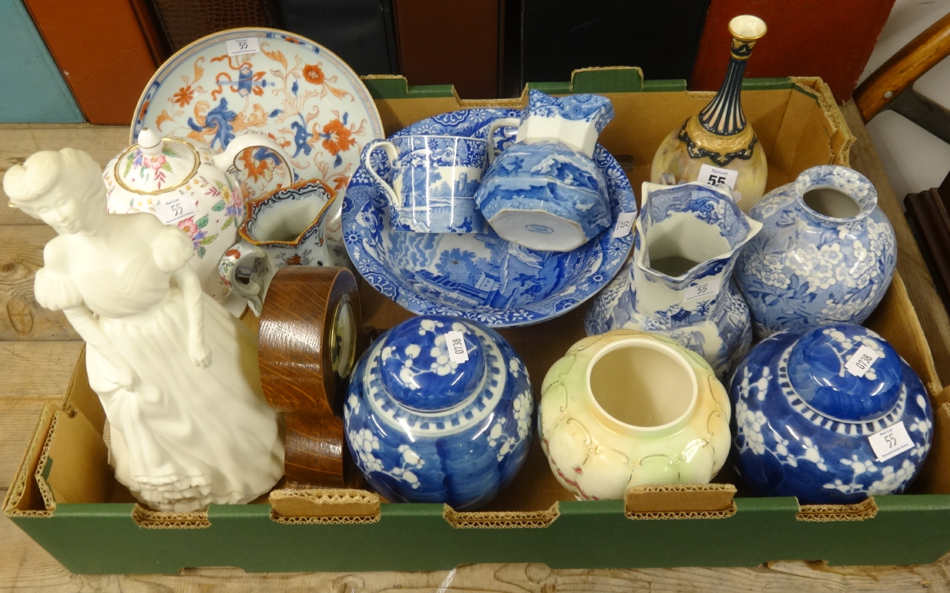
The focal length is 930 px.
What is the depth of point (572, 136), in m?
0.830
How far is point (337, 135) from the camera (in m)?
0.955
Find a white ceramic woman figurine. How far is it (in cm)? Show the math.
Position in the image: (152, 342)
Edge pixels: (44, 151), (240, 502)
Apparent span = √((240 - 44)² + (502 - 151)²) = 402 px
Physical span ≈ 28.4 cm
Depth = focal length · physical span / apparent span = 930 · 28.4 / 402 = 65.7 cm
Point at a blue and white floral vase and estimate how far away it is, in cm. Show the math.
Position in the image: (828, 416)
Edge pixels: (733, 405), (931, 428)
Apparent span = √((931 - 733)² + (428 - 405)²) = 199 px
Physical span ≈ 14.7 cm
Depth = focal length · physical span / apparent span = 930 · 14.7 / 199 = 68.7 cm
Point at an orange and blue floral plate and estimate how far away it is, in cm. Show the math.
Position in the image: (264, 106)
Edge pixels: (150, 81), (382, 130)
Apparent span = √((382 - 150)² + (130 - 81)²) = 237 px
Physical span ≈ 24.0 cm
Depth = focal length · physical span / apparent span = 930 · 24.0 / 237 = 94.2 cm
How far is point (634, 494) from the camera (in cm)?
65.9
